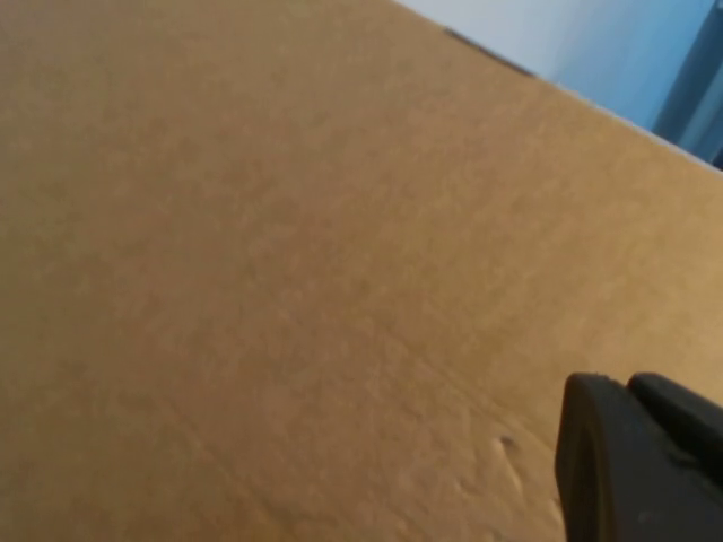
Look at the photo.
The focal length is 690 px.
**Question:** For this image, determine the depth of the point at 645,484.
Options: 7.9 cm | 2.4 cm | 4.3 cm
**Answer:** 7.9 cm

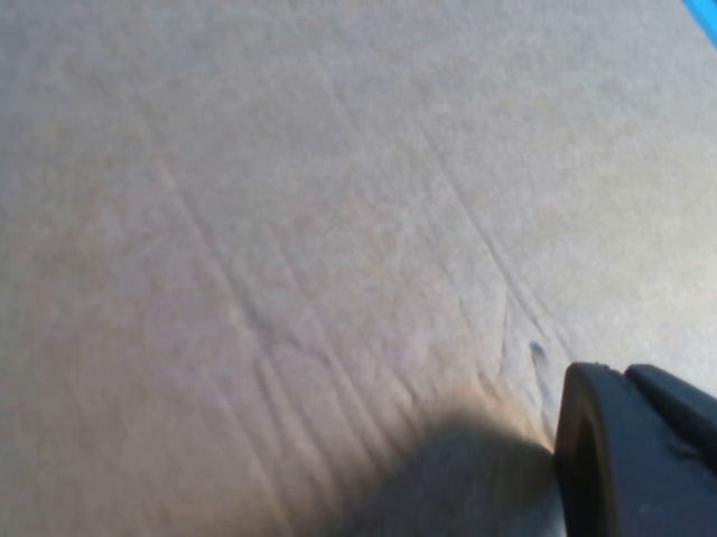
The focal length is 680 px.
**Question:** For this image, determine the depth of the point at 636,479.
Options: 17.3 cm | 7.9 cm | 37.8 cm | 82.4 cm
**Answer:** 7.9 cm

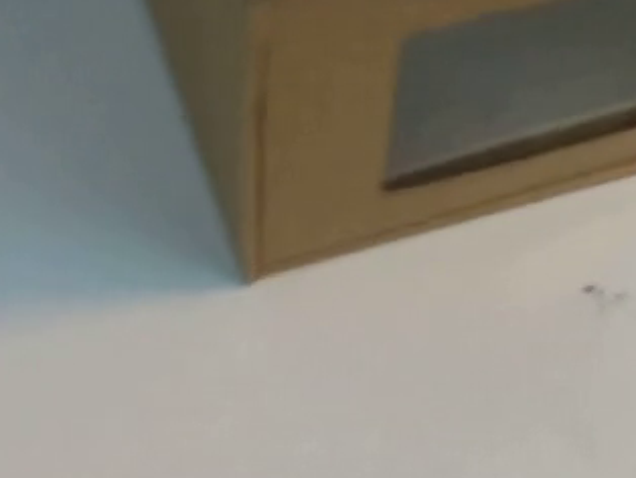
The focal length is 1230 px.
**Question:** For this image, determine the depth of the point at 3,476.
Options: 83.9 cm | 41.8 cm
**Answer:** 41.8 cm

